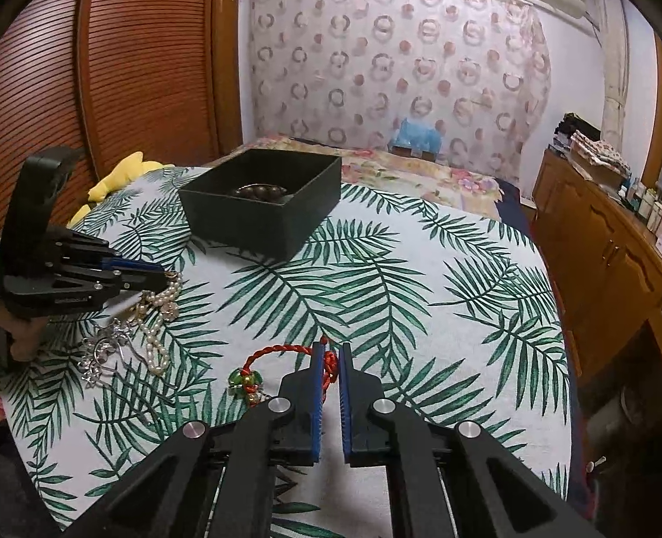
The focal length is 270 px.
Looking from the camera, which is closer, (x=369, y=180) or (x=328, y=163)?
(x=328, y=163)

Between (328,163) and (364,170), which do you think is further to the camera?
(364,170)

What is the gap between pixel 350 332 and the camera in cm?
18.5

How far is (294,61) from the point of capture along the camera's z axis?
5.546 feet

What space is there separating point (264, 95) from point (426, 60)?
1.320m

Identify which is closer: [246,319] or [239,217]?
[246,319]

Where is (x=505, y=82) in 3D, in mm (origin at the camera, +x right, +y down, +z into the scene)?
(1187, -1303, 1269)

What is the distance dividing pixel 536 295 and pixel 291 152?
0.307 metres

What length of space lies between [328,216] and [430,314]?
0.513 ft

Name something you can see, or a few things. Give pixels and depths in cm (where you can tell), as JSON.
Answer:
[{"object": "pearls", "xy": [159, 322], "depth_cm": 18.4}, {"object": "red cord bracelet", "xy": [284, 350]}, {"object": "yellow soft toy", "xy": [114, 178], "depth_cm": 58.0}, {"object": "green bead charm", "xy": [243, 379], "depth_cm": 14.7}, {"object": "round table", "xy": [422, 296], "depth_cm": 21.0}]

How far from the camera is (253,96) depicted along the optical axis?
1976mm

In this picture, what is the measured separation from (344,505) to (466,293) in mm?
184

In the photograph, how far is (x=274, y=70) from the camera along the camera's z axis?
1.773m

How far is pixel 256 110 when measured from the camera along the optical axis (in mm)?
2052

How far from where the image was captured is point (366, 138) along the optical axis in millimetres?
1951

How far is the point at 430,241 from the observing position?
0.874 feet

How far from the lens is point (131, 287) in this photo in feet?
0.593

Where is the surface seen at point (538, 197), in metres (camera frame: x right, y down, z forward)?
(1.543, -0.561, 1.570)
